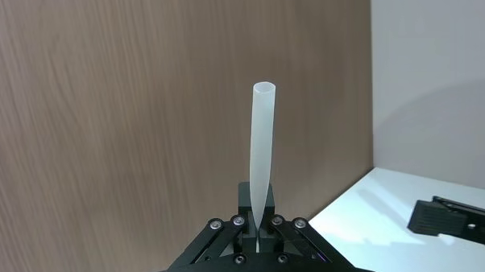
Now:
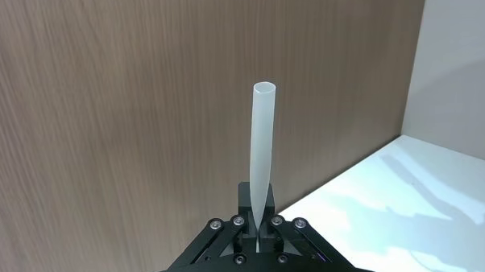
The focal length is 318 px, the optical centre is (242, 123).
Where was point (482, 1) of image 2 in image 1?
[417, 43]
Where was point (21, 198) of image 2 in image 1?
[10, 271]
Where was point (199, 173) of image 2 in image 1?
[179, 227]
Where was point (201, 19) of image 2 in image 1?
[167, 91]
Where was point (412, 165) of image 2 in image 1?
[386, 195]
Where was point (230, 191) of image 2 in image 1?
hidden
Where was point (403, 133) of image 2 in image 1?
[375, 166]
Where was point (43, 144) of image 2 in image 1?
[30, 217]
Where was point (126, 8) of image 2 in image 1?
[100, 91]
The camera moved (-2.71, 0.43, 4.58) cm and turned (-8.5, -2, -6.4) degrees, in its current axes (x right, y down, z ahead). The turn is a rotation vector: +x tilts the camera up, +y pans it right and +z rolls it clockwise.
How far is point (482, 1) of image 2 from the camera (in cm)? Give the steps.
In image 1: (417, 43)
Lens distortion: small
Without the rotation = (417, 43) rotated by (8.5, 2, 6.4) degrees = (451, 11)
Shift in x = 451 - 482 = -31 px
Pixels from centre = 451 - 242 = 209 px
Depth = (focal length * move right - pixels from centre * move ahead) / shift = (318 * (-2.71) - 209 * 4.58) / (-31) = (-861.78 - 957.22) / (-31) = -1819 / (-31) = 58.7 cm
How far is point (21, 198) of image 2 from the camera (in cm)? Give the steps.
In image 1: (10, 271)
Lens distortion: small
Without the rotation = (10, 271) rotated by (8.5, 2, 6.4) degrees = (26, 191)
Shift in y = 191 - 198 = -7 px, too small to triangulate
Depth by eye ~ 26.7 cm
